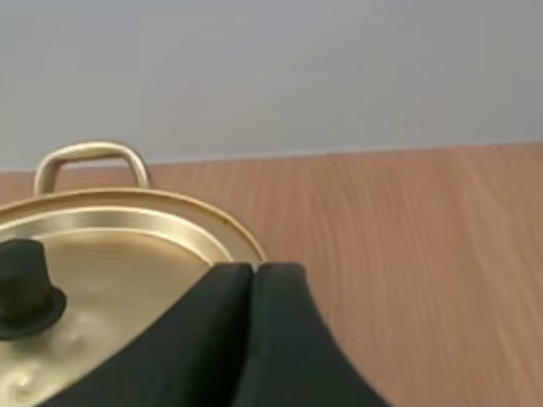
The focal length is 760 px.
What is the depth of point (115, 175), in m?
0.503
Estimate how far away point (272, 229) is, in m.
0.432
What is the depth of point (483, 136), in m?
0.506
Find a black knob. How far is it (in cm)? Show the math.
Location: (26, 305)
Endpoints: (0, 242), (31, 334)
Apparent span = √((31 − 0)² + (334 − 242)²) = 97 px
Real span ≈ 3.1 cm
Depth = focal length × real span ÷ apparent span = 760 × 3.1 ÷ 97 = 24.3 cm
